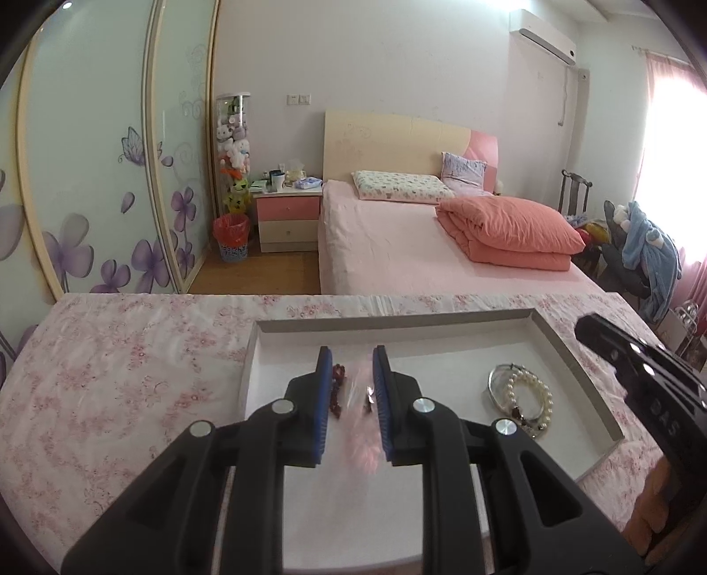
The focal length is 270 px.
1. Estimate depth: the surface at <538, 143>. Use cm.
Roughly 196.5 centimeters.
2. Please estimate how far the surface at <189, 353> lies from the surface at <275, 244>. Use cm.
Roughly 173.4 centimeters.
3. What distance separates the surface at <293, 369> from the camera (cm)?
Roughly 23.7 centimeters.
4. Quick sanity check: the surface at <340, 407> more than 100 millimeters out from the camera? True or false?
True.
